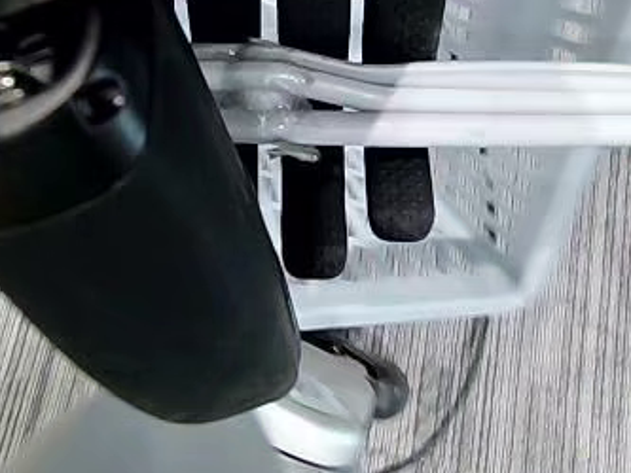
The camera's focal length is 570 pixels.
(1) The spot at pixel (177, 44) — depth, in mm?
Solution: Approximately 57 mm
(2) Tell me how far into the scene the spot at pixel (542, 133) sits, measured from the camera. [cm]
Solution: Approximately 10.2 cm
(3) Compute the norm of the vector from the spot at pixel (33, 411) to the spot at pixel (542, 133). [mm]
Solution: Approximately 622 mm
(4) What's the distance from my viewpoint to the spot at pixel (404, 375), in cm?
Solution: Approximately 64.6 cm
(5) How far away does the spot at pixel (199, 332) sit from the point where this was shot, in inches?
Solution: Approximately 2.9 in
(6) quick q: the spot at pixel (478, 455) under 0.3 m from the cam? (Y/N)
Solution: N
